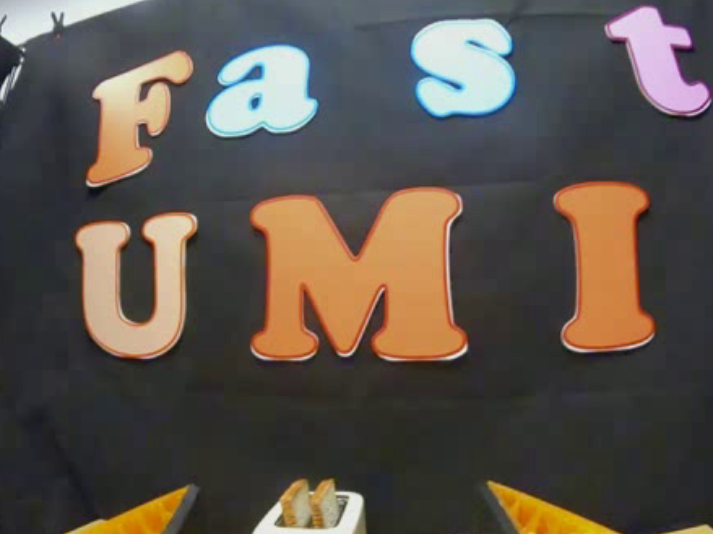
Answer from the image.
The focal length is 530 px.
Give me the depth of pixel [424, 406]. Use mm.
775 mm
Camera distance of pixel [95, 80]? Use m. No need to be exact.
1.13 m
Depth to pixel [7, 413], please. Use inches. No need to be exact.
38 in
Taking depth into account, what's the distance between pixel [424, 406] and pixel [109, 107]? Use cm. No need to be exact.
99 cm
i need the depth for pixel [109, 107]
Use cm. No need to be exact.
108 cm
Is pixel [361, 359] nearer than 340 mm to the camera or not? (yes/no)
no
